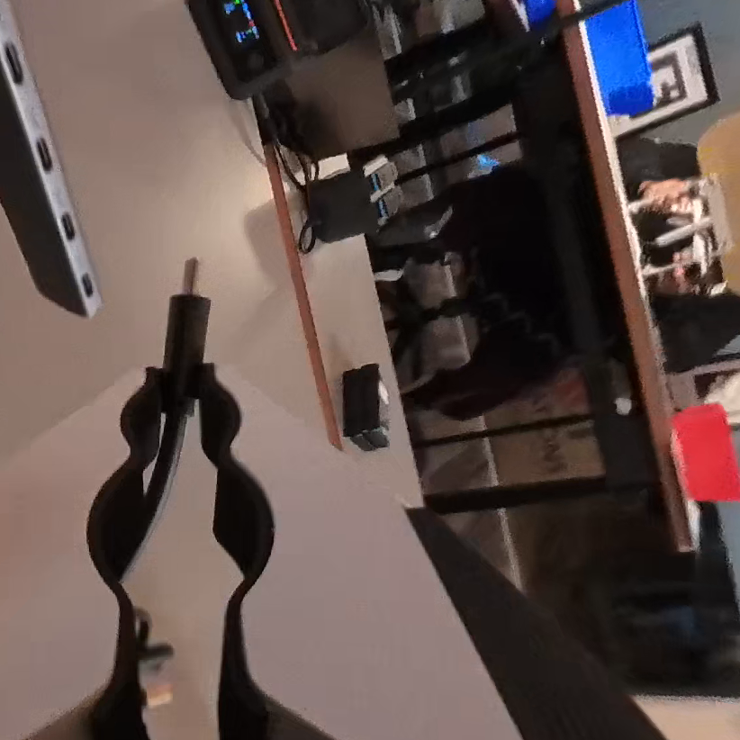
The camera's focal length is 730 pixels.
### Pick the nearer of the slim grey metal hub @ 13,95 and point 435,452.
slim grey metal hub @ 13,95

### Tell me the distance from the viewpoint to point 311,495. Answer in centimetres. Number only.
9.8

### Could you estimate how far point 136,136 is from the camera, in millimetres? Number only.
387

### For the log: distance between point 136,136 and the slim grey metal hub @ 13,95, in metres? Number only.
0.270

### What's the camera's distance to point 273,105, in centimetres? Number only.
56.3

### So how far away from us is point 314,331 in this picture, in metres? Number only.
0.554

